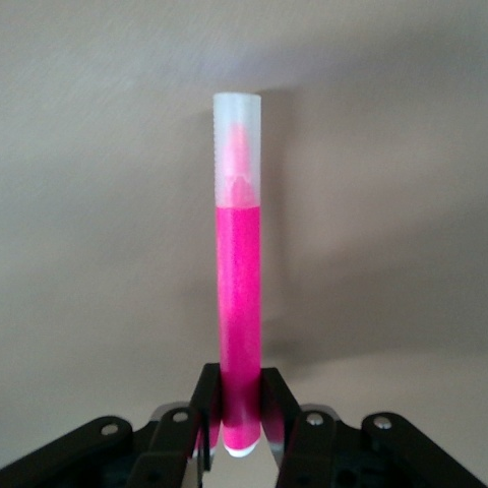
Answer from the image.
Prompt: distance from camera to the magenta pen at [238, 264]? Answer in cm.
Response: The picture puts the magenta pen at [238, 264] at a depth of 13.0cm.

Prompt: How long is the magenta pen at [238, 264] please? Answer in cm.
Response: Along its longest axis, the magenta pen at [238, 264] measures 12.9cm.

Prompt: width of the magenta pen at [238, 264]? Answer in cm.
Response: In reality, the magenta pen at [238, 264] is 1.5cm wide.

